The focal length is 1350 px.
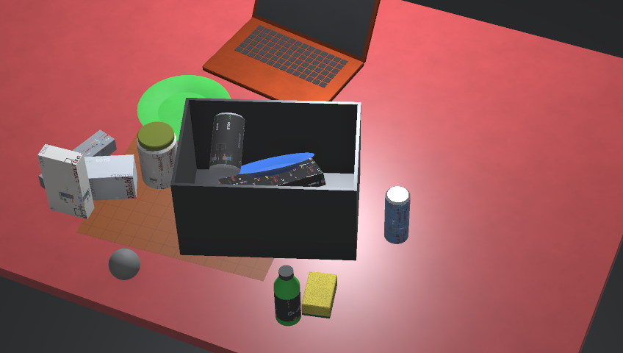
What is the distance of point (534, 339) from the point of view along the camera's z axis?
9.008ft

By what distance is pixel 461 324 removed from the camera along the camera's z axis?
2.775 metres

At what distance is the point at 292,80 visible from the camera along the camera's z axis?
327.4 cm

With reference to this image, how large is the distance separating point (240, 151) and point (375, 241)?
1.169 feet

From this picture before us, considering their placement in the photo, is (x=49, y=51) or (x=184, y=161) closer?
(x=184, y=161)

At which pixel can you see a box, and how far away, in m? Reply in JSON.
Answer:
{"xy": [112, 176], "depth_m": 2.980}

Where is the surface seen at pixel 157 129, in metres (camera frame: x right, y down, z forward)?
(-0.340, -0.105, 2.988)

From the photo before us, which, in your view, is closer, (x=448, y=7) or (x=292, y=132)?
(x=292, y=132)

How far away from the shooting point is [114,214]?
9.848ft

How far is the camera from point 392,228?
2887 mm

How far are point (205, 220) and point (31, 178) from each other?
49.3 cm

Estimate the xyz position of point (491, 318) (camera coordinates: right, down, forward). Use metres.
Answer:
(0.371, 0.293, 2.784)

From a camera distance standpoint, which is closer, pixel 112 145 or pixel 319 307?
pixel 319 307

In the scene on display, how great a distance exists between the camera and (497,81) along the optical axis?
3.274 meters

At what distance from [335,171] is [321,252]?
0.254 meters

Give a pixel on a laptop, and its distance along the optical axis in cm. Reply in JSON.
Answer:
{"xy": [298, 48], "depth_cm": 335.2}

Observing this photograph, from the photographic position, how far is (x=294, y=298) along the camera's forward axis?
8.926 ft

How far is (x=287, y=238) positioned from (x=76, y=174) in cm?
47.2

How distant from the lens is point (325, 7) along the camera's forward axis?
10.905 ft
